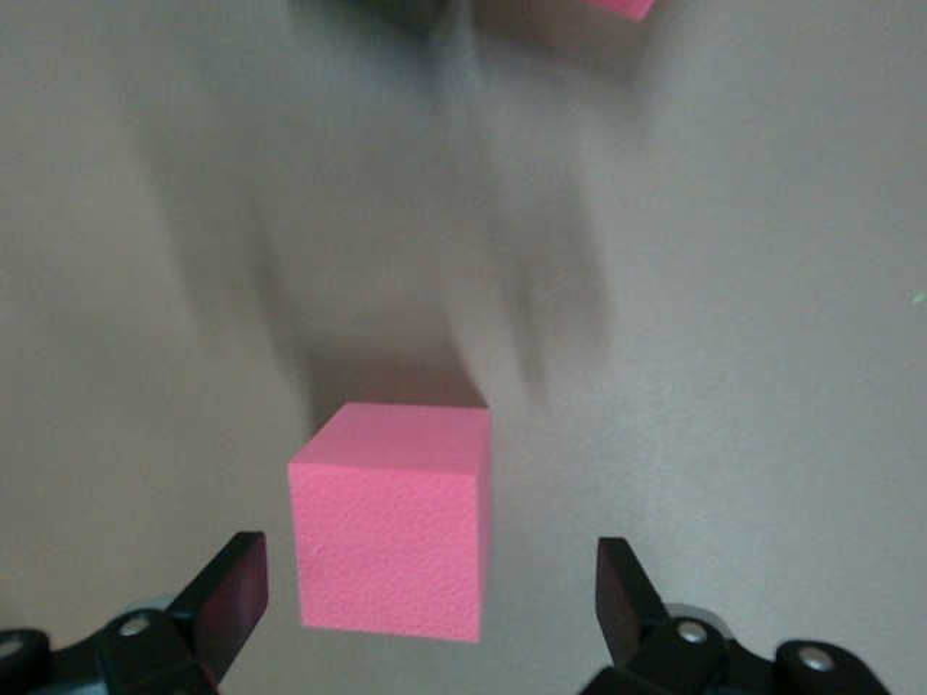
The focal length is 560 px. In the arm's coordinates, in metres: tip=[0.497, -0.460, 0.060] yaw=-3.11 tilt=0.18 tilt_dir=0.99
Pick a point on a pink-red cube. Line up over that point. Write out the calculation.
Pink-red cube: at (391, 520)
Going straight down, the gripper lands at: (437, 550)
Error right in the picture ≈ -0.014 m
Error up in the picture ≈ 0.009 m
Picture right, in the arm's axes = (cos(yaw), sin(yaw)) = (cos(-3.11), sin(-3.11)) = (-1.000, -0.032)
Picture up, in the arm's axes = (-sin(yaw), cos(yaw)) = (0.032, -1.000)
Move = error right × picture right + error up × picture up = -0.014 × (-1.000, -0.032) + 0.009 × (0.032, -1.000) = (0.014, -0.009) m
Goal = tip + move = (0.497, -0.460) + (0.014, -0.009) = (0.511, -0.469) m
Length of the move = √(0.014² + (-0.009)²) = 0.017 m
Lined up already (within 0.02 m)? 0.017 < 0.02, so yes
